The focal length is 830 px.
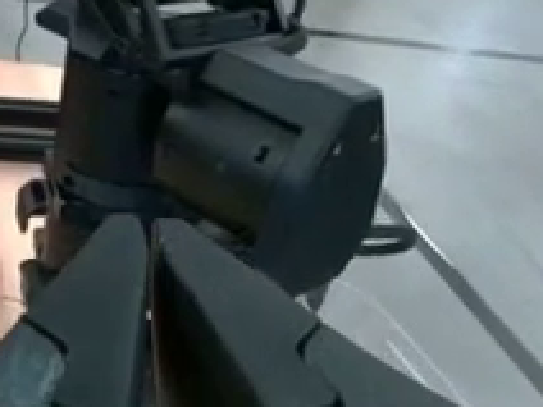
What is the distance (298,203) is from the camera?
0.28 metres

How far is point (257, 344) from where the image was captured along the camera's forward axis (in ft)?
0.24

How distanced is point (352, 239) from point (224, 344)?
0.24m

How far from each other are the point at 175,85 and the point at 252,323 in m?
0.23

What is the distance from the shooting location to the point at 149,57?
28.9 centimetres

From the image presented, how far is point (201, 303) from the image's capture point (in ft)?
0.27

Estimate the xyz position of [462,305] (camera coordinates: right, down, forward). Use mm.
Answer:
(490, 267, 2468)

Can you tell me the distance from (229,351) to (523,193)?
3.25 metres

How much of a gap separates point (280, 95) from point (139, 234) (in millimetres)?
191

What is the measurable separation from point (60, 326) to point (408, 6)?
4674 millimetres

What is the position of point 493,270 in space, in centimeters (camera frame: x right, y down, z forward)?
(62.3, 18.5, 269.5)

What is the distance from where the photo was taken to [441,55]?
13.545 feet

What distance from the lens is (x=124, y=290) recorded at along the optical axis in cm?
8.2

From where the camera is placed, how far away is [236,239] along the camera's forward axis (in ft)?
0.96

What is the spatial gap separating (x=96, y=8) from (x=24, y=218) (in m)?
0.17

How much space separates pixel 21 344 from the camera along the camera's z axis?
6.9 cm

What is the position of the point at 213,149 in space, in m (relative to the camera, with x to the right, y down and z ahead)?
(-0.020, -0.018, 0.289)

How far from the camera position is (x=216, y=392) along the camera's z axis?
3.08 inches
